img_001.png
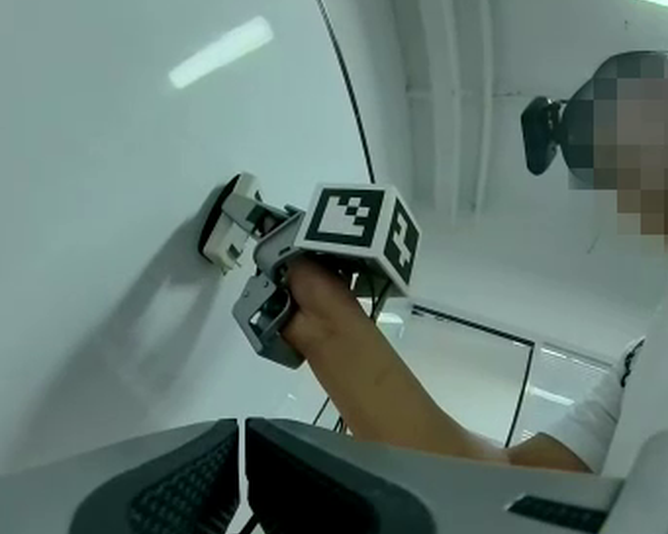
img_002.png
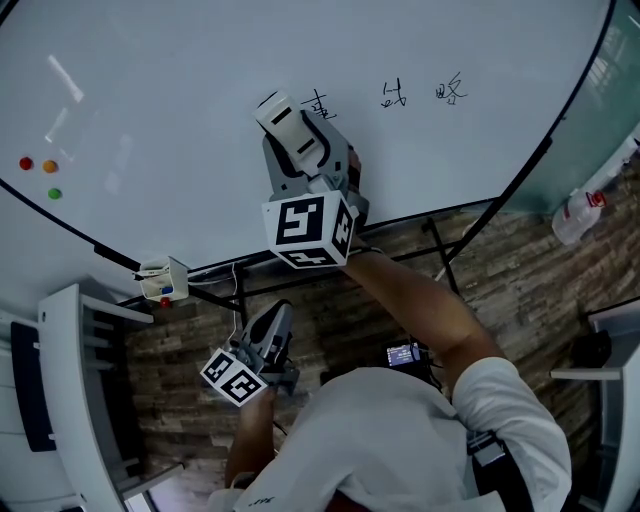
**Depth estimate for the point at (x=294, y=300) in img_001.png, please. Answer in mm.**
251 mm

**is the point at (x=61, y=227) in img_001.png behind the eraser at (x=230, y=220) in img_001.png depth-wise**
no

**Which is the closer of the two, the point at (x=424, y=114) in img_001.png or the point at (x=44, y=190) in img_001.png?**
the point at (x=44, y=190) in img_001.png

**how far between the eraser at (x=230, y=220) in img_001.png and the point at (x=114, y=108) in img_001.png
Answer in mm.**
164 mm

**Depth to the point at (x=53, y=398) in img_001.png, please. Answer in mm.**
180 mm

